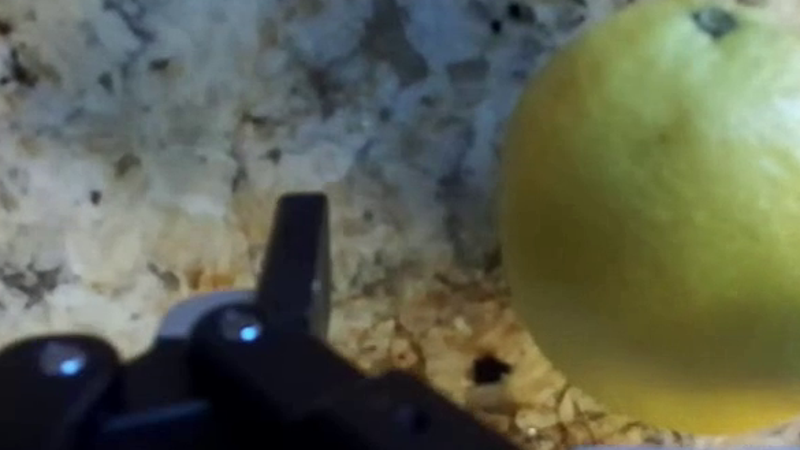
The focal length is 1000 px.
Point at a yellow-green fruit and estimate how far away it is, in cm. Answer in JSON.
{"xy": [710, 208], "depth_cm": 12.2}
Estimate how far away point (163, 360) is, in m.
0.12
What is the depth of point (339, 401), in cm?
9.5
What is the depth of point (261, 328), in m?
0.12
